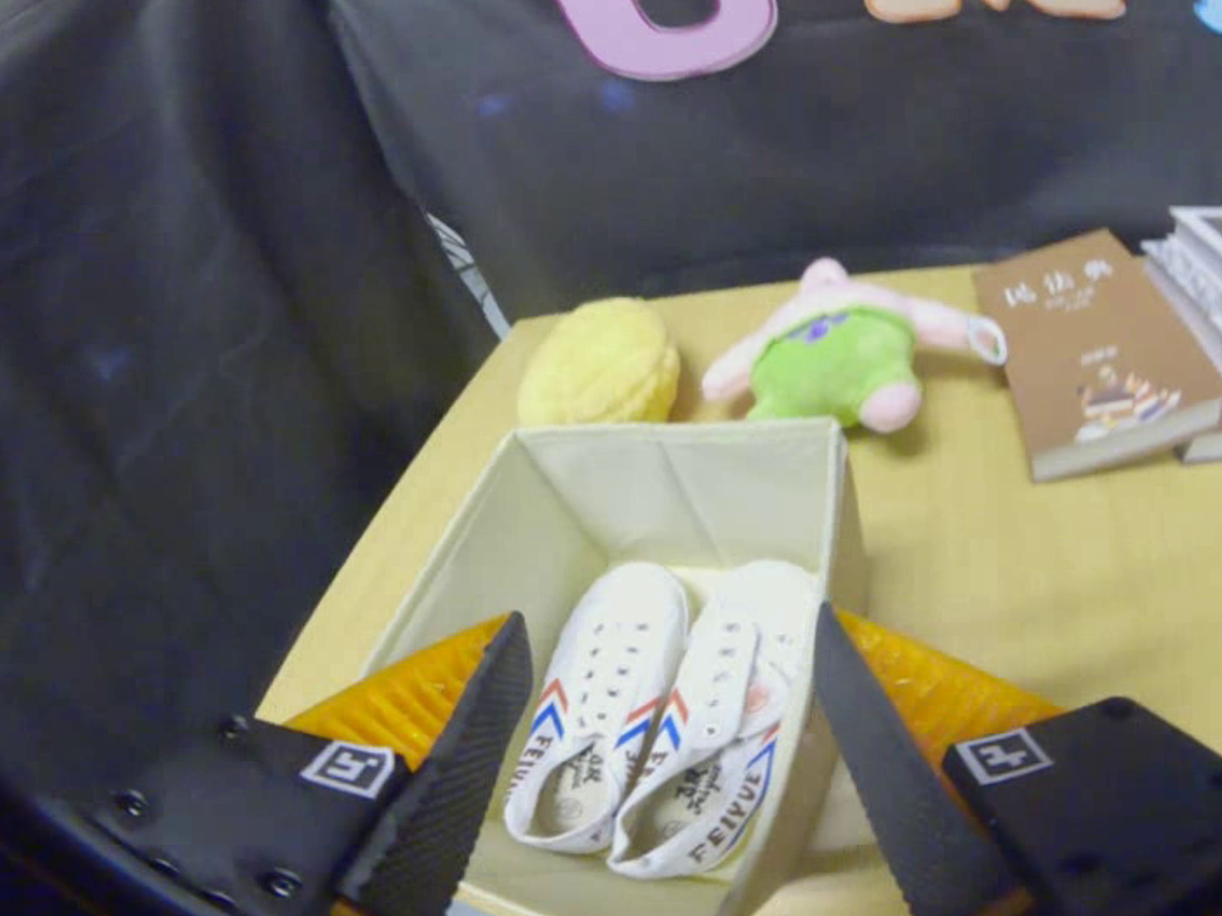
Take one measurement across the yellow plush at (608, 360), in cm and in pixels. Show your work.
Real size ≈ 14.0 cm
Edge pixels: (529, 363), (678, 358)
Apparent size = √((678 - 529)² + (363 - 358)²) = 149 px
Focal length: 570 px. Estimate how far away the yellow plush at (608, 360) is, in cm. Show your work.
Depth = focal length · real size / apparent size = 570 · 14.0 / 149 = 53.6 cm
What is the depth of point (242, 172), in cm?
49.5
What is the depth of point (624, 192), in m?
0.739
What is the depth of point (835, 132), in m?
0.624
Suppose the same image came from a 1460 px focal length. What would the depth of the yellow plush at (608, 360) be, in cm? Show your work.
Depth = focal length · real size / apparent size = 1460 · 14.0 / 149 = 137.2 cm
